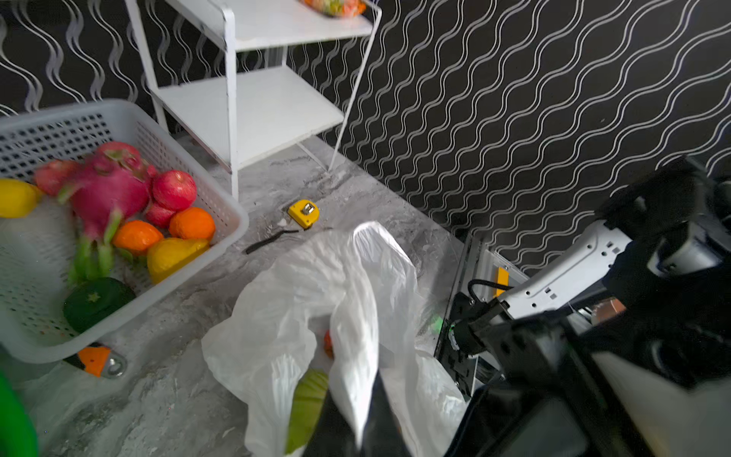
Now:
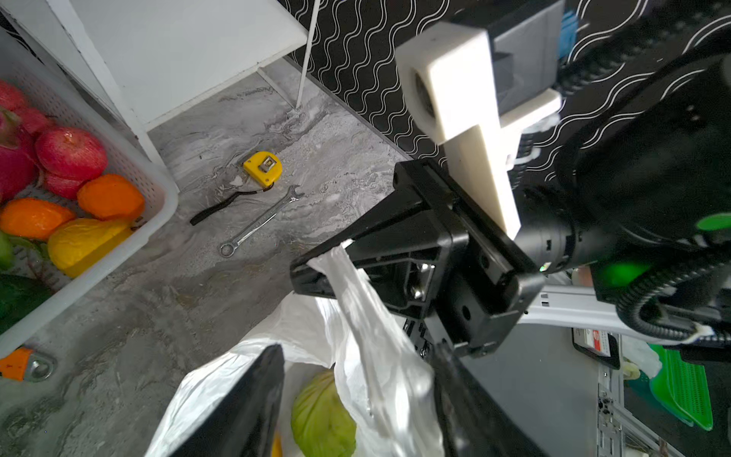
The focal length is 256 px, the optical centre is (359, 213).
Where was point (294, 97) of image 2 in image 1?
[327, 163]
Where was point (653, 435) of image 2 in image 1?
out of view
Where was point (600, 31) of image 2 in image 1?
[555, 104]
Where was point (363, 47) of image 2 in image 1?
[381, 127]
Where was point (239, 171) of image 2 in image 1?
[284, 214]
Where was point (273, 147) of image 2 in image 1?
[311, 198]
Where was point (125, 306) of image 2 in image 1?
[187, 318]
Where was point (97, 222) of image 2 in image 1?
[184, 240]
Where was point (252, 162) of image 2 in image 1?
[295, 207]
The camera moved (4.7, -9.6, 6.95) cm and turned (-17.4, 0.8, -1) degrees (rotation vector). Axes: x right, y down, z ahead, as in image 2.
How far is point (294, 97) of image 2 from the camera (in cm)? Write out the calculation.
Same point in image 1: (327, 163)
Lens distortion: small, but non-square pixels can throw off triangulation
Estimated depth: about 56.4 cm
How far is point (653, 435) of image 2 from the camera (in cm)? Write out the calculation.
Same point in image 1: out of view, so can't triangulate
Estimated depth: about 58.0 cm
